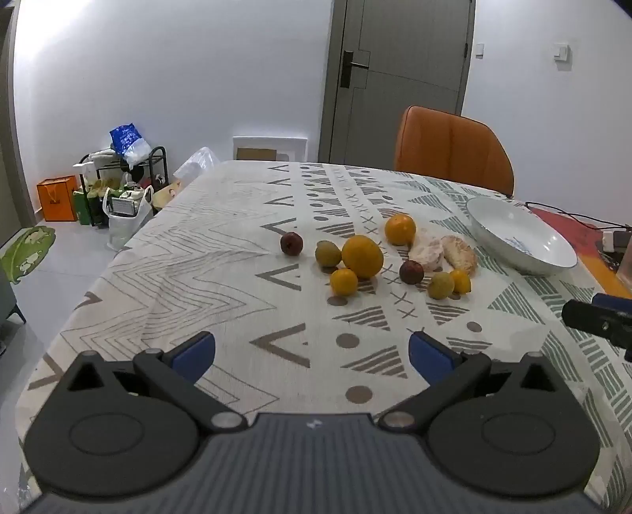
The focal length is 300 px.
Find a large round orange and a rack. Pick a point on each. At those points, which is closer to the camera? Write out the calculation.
Large round orange: pixel (363, 256), depth ≈ 27.5 cm
Rack: pixel (154, 157), depth ≈ 157.5 cm
Comparison: 27.5 < 157.5
Answer: large round orange
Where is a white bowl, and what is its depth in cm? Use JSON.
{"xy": [505, 229], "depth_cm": 42.5}
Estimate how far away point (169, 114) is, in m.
1.51
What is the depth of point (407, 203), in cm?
46.3
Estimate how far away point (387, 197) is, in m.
0.47
